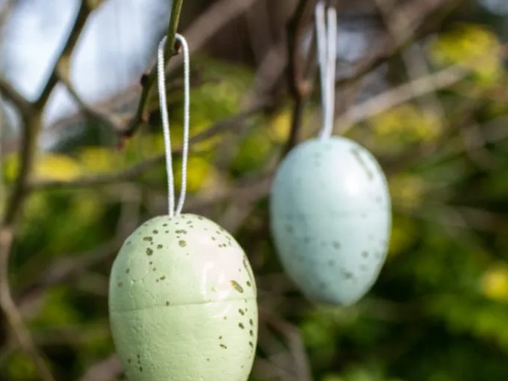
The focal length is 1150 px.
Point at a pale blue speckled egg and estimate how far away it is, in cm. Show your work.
Pixel: (331, 219)
Opposite edges: (325, 139), (337, 304)
Size in pixels = √((337 − 325)² + (304 − 139)²) = 165 px
True size ≈ 5.8 cm
Depth = focal length × true size ÷ size in pixels = 1150 × 5.8 ÷ 165 = 40.4 cm
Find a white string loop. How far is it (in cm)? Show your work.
Pixel: (167, 128)
Opposite edges: (176, 33), (176, 214)
Size in pixels = 214 − 33 = 181 px
True size ≈ 5.2 cm
Depth = focal length × true size ÷ size in pixels = 1150 × 5.2 ÷ 181 = 33.0 cm
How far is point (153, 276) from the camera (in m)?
0.33
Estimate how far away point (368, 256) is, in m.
0.41
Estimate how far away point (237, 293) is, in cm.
33.5
